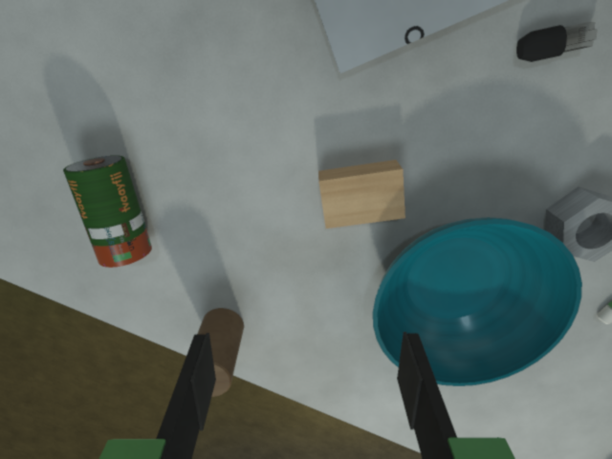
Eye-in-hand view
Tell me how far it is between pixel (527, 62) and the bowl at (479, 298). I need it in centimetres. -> 15.6
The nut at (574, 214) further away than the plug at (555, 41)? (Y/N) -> Y
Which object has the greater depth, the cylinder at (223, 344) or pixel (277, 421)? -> pixel (277, 421)
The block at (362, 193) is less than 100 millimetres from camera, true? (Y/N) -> N
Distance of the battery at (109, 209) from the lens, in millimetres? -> 225
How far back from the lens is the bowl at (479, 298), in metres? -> 0.281
